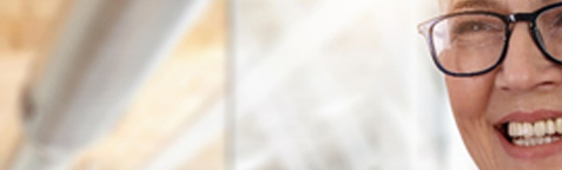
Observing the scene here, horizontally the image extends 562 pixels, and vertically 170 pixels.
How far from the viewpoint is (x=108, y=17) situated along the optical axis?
333cm

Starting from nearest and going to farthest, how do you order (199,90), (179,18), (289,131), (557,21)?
(557,21) < (289,131) < (179,18) < (199,90)

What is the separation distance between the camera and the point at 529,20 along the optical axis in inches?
26.3

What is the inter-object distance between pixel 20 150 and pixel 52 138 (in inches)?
68.8

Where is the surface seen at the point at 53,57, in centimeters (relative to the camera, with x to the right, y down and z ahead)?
(-70, -9, 413)

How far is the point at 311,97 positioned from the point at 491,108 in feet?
3.60

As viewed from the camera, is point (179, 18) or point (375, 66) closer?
point (375, 66)

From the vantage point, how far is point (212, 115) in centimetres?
823

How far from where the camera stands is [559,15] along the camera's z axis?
67cm

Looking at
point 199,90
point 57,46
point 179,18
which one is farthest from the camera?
point 199,90

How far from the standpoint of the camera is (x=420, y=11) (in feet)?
5.46

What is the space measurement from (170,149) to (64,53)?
235 inches

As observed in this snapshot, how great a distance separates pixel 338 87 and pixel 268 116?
137 millimetres

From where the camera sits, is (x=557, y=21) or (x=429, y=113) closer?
(x=557, y=21)

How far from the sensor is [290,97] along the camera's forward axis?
175 centimetres

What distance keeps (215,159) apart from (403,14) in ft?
29.9

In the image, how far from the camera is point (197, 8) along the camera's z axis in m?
3.22

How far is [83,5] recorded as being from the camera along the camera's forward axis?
3.45 metres

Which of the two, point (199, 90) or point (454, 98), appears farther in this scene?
point (199, 90)

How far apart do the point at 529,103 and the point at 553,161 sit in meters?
0.03

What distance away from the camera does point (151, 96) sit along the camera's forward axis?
9.04m

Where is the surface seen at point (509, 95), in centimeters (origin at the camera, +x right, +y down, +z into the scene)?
(12, 1, 68)

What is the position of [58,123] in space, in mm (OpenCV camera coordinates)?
(-782, 134, 4740)
